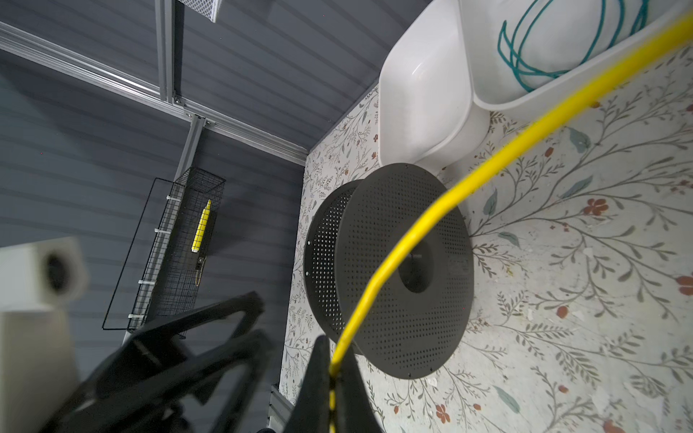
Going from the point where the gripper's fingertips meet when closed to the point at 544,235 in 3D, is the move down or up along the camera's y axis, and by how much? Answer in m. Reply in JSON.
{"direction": "up", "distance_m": 0.027}

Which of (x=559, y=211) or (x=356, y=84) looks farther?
(x=356, y=84)

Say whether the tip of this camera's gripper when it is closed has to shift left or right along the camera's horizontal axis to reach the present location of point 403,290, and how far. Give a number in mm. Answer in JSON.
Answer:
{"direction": "right", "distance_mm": 67}

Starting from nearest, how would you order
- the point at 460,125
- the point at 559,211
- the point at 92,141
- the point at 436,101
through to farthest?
the point at 559,211 → the point at 460,125 → the point at 436,101 → the point at 92,141

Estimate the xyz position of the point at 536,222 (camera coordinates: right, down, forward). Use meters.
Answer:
(0.213, 0.011, 0.255)

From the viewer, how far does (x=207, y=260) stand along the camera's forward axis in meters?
0.709

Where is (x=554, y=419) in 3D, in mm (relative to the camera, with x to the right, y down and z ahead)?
(192, 170, 212)

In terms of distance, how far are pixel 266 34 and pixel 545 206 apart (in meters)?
0.607

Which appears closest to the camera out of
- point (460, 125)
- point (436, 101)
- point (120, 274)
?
point (460, 125)

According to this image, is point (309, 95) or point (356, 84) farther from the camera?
point (309, 95)

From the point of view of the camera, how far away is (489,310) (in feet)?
0.896

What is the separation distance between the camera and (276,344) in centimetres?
75.3

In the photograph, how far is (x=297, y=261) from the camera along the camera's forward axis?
0.761 metres

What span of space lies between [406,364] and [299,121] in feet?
2.437

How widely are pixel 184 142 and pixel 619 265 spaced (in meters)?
0.919

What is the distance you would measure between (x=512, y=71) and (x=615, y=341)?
11.26 inches

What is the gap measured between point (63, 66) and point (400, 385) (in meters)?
1.024

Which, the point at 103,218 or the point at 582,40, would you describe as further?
the point at 103,218

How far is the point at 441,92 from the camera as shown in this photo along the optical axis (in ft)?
1.319

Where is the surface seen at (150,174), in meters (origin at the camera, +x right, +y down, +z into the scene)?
(-0.514, -0.097, 0.682)

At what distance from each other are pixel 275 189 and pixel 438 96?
2.025 ft

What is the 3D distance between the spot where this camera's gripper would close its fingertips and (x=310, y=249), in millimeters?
187

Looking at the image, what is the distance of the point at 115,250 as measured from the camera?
60.4 cm

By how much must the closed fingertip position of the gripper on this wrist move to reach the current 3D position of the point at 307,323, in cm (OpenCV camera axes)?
(-6.7, 21.6, 52.4)

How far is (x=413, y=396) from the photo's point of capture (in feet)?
1.083

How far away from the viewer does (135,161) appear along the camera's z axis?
0.672 metres

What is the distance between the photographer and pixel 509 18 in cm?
32.7
